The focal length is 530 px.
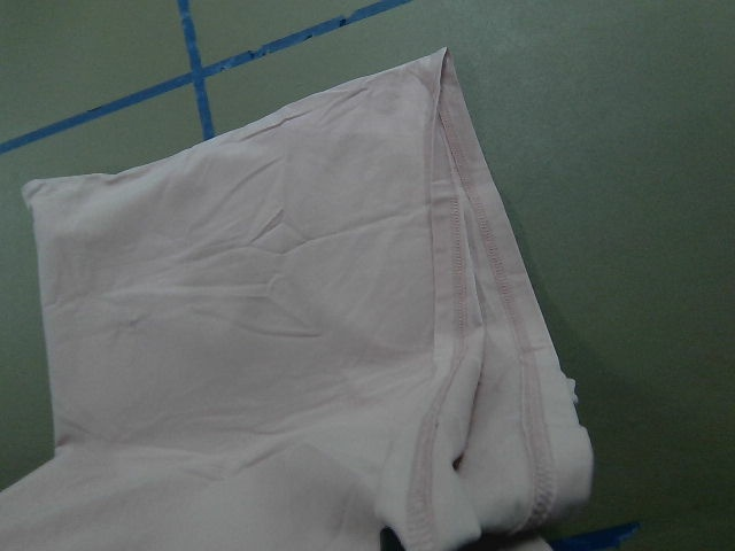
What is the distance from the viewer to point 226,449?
362 mm

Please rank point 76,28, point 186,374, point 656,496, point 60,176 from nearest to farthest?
point 656,496 < point 186,374 < point 60,176 < point 76,28

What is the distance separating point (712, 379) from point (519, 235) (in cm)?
14.1

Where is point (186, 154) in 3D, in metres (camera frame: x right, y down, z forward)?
(-0.144, -0.094, 0.418)

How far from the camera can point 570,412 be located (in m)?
0.283

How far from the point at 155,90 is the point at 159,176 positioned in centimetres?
8.0

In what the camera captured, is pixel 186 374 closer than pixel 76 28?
Yes

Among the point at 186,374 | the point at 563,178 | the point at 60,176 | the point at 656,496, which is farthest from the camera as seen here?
the point at 60,176

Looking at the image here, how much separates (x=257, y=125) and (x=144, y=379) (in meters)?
0.209

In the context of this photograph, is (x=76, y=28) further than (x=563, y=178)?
Yes

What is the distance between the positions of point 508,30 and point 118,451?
0.415 metres

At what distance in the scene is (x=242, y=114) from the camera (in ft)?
1.371

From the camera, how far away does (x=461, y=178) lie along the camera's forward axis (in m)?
0.372

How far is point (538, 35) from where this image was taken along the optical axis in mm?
383

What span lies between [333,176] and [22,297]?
268 mm

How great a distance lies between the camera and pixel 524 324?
0.340 meters

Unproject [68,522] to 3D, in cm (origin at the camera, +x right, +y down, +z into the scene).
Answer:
(-20.5, 17.0, 36.1)

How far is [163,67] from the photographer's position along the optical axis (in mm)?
444

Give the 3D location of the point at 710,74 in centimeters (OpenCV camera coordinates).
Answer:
(22.7, -13.3, 35.2)

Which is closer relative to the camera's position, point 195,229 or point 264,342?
point 264,342

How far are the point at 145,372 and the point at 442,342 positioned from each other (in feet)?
0.709

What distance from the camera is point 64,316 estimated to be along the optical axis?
0.408 meters

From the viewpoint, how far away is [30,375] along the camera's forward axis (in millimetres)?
406
